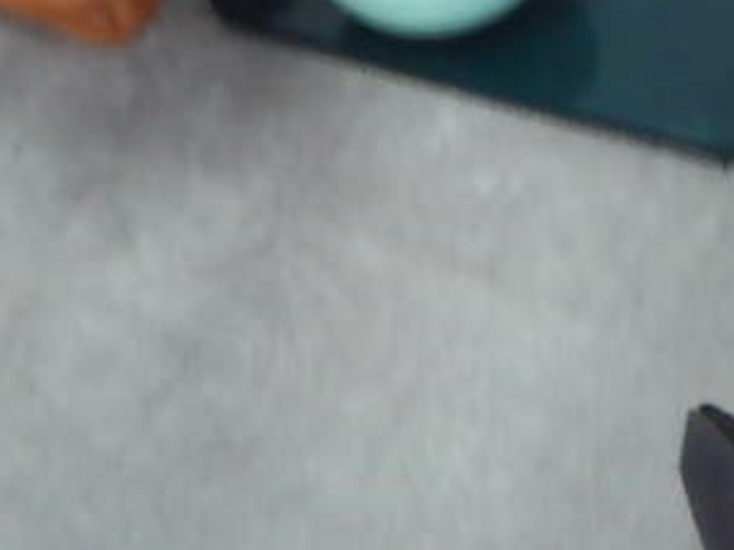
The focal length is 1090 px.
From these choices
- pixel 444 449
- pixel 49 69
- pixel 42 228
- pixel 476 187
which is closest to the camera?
pixel 444 449

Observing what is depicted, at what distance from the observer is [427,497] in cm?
36.8

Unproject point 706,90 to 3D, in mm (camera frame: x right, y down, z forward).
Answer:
(127, -70, 420)

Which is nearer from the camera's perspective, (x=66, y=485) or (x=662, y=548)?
(x=662, y=548)

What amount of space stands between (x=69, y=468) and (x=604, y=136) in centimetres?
23.6

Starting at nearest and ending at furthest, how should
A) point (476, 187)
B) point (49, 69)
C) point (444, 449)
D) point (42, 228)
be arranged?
point (444, 449)
point (476, 187)
point (42, 228)
point (49, 69)

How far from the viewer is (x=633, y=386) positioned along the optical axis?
0.373 meters

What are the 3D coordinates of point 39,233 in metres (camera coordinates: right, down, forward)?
(-0.139, -0.017, 0.458)

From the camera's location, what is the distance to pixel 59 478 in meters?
0.398

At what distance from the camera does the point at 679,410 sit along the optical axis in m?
0.366

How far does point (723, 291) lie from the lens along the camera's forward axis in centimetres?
38.3

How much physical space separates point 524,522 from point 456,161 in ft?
0.474

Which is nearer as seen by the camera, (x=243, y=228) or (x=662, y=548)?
(x=662, y=548)

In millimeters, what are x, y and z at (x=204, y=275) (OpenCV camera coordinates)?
(-64, 0, 429)

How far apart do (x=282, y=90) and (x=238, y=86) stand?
2.1cm

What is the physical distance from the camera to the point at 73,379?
1.369 ft

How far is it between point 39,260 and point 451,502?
200 mm

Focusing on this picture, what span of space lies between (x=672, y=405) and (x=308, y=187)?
0.529 ft

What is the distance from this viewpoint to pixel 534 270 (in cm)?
40.2

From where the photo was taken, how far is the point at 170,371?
410 mm

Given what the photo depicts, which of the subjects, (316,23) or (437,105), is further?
(316,23)

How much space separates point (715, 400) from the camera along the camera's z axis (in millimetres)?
365

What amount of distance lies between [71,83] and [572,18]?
0.229 meters
